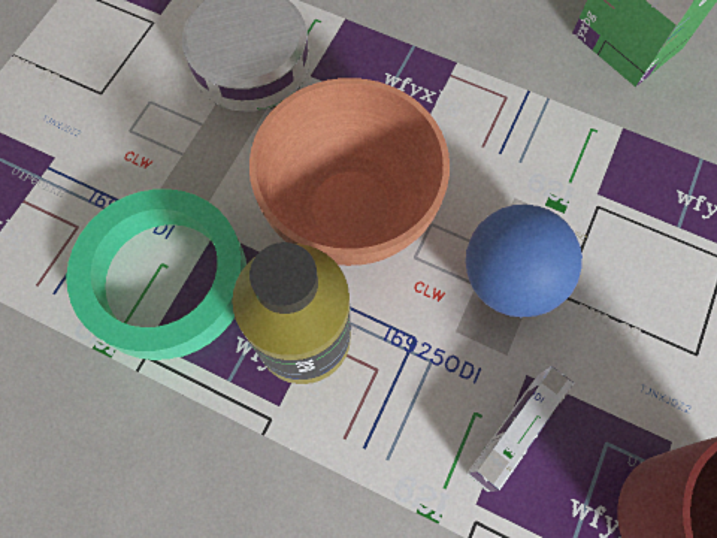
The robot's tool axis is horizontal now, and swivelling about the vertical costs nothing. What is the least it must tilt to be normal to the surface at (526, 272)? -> 56°
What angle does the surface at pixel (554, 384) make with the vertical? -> 90°
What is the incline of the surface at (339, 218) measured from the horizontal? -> 0°
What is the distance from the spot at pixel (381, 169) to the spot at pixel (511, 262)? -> 12.0 cm
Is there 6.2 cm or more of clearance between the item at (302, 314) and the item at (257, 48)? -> yes
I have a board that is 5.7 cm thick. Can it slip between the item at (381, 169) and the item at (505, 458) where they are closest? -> yes
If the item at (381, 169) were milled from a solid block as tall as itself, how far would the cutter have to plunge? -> 5.7 cm
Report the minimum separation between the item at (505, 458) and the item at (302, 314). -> 9.6 cm
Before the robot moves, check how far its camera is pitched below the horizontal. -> 70°
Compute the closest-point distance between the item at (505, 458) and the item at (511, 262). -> 3.0 cm
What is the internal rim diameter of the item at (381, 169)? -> 10.8 cm
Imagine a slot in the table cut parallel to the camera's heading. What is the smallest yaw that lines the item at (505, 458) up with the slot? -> 39°
